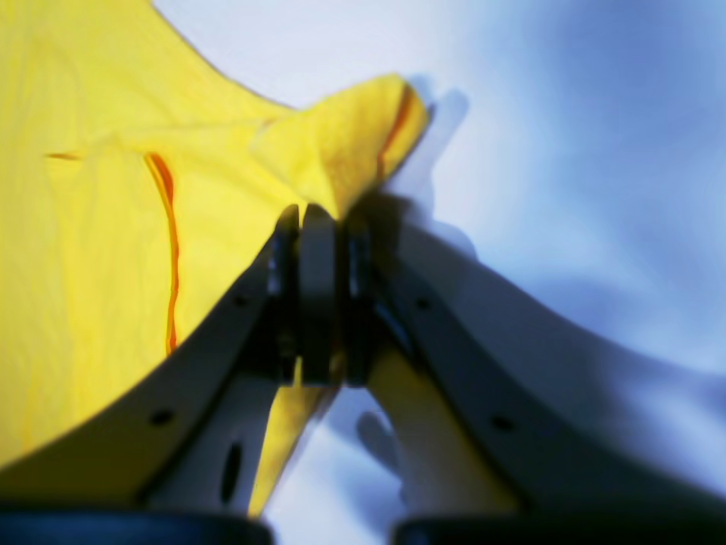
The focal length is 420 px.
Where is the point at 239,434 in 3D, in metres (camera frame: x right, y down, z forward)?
(-0.022, 0.028, 0.071)

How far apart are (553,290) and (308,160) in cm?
7.0

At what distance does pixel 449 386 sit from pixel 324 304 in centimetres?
3.4

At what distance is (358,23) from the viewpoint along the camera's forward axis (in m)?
0.12

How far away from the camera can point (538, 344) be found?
0.10 meters

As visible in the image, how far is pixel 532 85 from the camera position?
9.3 cm

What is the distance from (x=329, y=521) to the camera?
0.14m

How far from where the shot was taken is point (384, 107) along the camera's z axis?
0.10 meters

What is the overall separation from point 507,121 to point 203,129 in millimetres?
108

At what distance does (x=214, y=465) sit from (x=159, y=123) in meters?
0.15

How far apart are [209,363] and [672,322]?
8.7 cm

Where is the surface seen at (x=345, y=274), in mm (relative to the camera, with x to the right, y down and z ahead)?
(-4, 0, 96)

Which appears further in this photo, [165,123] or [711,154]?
[165,123]

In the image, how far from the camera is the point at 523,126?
0.312ft

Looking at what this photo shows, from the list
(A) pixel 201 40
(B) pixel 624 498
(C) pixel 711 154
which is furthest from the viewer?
(A) pixel 201 40

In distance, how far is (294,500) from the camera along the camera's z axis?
0.15 m

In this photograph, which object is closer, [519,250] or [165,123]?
[519,250]

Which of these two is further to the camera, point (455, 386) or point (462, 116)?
point (462, 116)

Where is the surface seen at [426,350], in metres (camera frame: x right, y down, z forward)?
(0.011, 0.013, 0.073)

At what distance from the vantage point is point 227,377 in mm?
64

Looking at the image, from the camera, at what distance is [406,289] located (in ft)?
0.29

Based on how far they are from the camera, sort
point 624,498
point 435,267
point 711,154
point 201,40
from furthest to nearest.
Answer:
point 201,40
point 435,267
point 711,154
point 624,498
